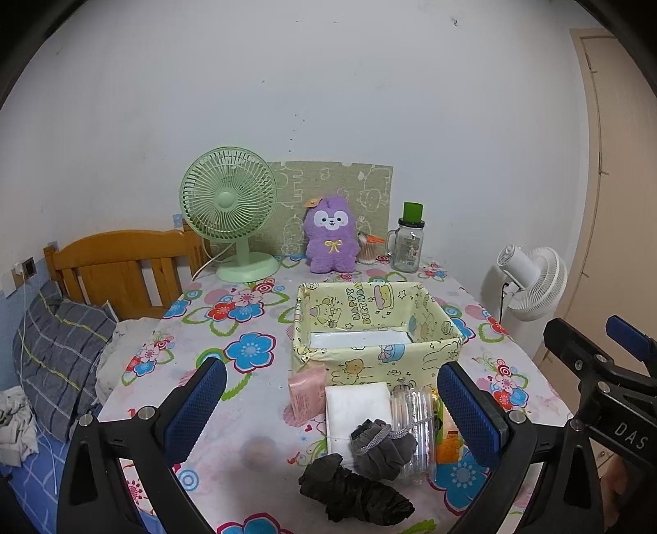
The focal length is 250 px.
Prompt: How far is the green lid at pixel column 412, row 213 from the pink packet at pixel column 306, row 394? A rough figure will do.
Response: 53 cm

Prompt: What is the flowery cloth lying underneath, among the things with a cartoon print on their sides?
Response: The flowery cloth is under a pale yellow-green open box with cartoon prints.

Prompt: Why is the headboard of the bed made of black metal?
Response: It isn't black metal; the headboard looks like light brown wood.

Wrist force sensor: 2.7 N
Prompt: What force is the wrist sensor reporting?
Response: The wrist force sensor reports 2.7 N.

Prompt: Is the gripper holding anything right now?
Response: No, the jaws on both sides are open and don't appear to be holding anything.

